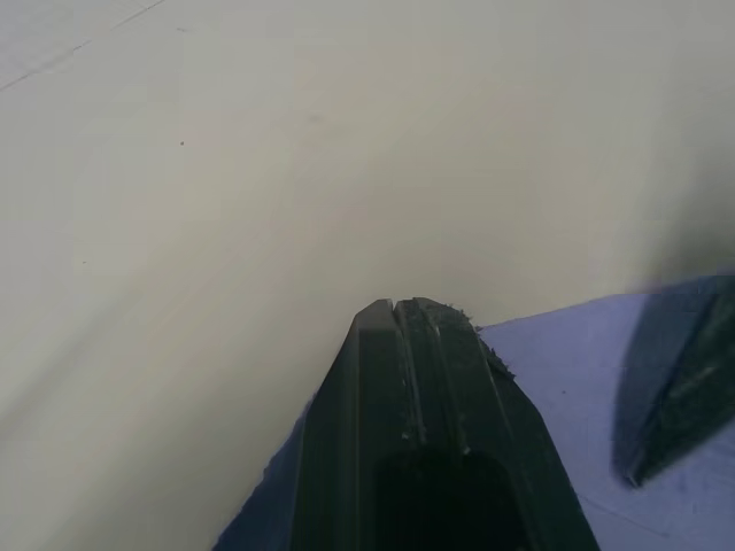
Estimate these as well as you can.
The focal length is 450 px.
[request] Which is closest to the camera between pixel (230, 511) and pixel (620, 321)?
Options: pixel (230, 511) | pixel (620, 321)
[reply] pixel (230, 511)
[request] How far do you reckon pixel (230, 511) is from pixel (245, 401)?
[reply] 2.0 centimeters
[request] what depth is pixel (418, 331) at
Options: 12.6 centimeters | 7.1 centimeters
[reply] 7.1 centimeters
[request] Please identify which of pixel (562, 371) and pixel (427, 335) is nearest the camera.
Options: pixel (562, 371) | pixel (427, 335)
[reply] pixel (427, 335)
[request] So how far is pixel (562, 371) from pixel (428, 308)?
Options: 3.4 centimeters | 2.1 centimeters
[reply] 3.4 centimeters
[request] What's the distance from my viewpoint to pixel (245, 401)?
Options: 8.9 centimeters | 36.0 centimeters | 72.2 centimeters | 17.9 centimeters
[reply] 8.9 centimeters
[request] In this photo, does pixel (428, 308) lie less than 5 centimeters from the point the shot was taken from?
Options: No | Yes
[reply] No
